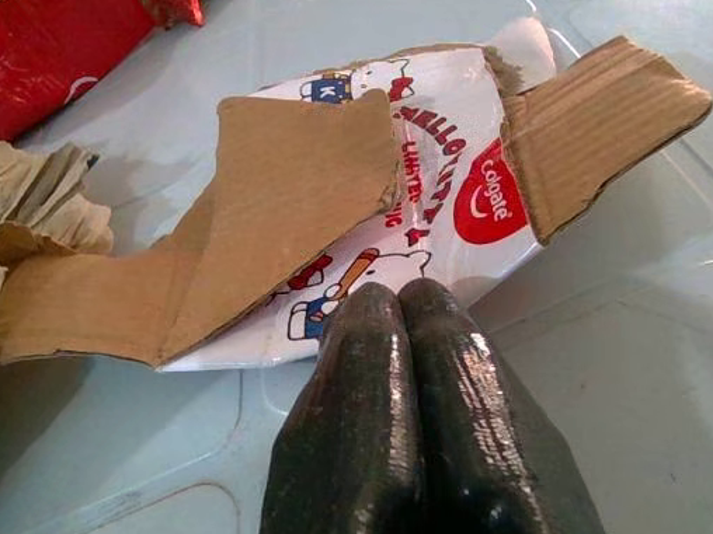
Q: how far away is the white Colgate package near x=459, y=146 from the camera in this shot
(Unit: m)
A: about 0.140 m
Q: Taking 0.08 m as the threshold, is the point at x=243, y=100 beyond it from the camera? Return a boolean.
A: true
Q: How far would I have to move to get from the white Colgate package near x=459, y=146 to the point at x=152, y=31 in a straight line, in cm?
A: about 23.1 cm
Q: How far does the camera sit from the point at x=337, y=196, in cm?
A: about 14.1 cm
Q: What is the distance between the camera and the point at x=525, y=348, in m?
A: about 0.105 m
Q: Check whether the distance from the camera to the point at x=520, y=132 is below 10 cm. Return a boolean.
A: false
